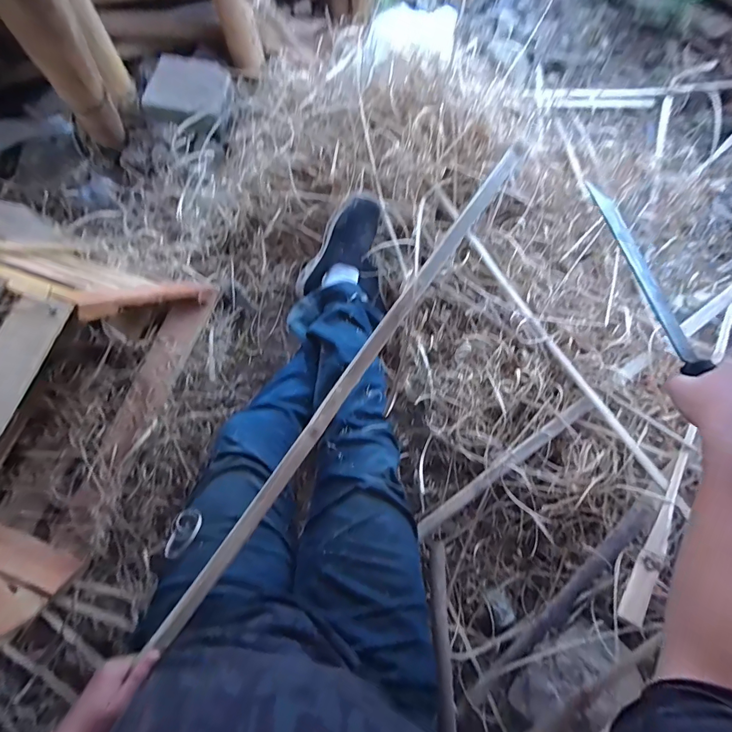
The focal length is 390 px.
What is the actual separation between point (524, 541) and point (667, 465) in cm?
27.0

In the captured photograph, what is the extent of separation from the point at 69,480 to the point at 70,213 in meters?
0.708

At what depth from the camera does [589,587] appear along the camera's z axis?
2.123ft

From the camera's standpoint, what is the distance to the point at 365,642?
1.549ft

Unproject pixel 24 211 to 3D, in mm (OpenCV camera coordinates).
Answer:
(-804, -365, 926)

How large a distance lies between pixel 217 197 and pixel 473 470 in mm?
839

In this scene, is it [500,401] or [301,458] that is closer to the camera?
[301,458]

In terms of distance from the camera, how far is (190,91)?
3.497ft

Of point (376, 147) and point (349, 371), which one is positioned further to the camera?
point (376, 147)

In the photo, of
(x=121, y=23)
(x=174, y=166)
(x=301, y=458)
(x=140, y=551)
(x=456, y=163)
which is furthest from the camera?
(x=121, y=23)

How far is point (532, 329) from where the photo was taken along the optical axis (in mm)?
738

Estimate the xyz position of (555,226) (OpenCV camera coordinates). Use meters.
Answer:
(0.397, -0.292, 0.825)

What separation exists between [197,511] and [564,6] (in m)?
1.861

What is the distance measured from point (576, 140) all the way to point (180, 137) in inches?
37.47

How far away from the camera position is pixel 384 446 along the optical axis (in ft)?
1.945

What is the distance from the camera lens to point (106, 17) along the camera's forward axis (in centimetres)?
107.2

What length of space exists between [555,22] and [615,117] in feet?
1.474

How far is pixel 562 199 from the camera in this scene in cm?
84.2

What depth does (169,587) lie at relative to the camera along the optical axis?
51.4cm

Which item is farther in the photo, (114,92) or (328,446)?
(114,92)

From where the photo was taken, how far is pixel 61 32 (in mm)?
508

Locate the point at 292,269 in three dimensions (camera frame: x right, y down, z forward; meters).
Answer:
(-0.177, -0.235, 0.955)

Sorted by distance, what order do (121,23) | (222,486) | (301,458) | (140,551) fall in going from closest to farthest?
(301,458) → (222,486) → (140,551) → (121,23)
